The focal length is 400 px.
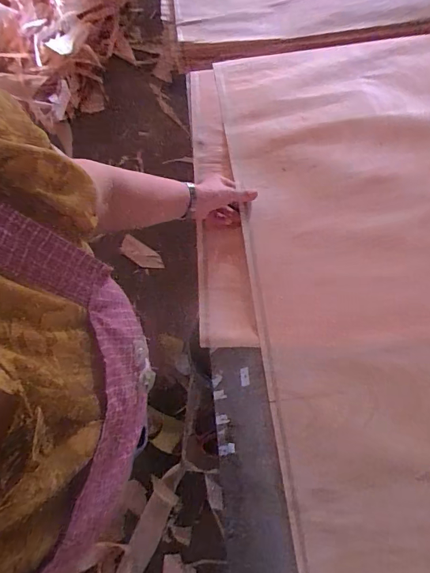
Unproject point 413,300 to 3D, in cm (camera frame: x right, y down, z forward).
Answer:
(34.0, 2.3, 67.7)

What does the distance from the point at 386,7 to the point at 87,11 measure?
48.40 inches

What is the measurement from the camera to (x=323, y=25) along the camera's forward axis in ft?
4.273

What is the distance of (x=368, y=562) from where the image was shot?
0.564m

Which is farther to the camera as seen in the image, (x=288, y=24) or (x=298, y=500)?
(x=288, y=24)

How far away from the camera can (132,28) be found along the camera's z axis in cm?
172.7

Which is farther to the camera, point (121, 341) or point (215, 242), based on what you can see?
point (215, 242)

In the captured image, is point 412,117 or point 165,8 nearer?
point 412,117

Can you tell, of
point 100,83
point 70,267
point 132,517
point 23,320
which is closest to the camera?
point 23,320

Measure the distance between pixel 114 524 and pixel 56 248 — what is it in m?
1.333

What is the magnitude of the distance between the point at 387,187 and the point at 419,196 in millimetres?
61

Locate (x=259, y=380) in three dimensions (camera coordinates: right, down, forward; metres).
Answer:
(0.074, 0.156, 0.653)

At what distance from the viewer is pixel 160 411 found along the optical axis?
1349mm

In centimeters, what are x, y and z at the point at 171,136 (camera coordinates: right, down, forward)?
(-18.6, -64.0, 168.7)

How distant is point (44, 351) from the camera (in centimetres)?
24.8

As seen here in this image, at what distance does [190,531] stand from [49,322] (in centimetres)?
126.0

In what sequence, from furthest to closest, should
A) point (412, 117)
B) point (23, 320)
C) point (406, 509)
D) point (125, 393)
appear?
1. point (412, 117)
2. point (406, 509)
3. point (125, 393)
4. point (23, 320)

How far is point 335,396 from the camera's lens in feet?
2.092

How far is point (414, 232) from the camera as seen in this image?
70.7 cm

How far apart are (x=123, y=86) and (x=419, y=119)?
4.288 feet

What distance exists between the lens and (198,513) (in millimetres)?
1268

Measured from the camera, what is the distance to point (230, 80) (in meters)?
0.826

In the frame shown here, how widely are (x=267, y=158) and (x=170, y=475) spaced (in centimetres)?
105.4
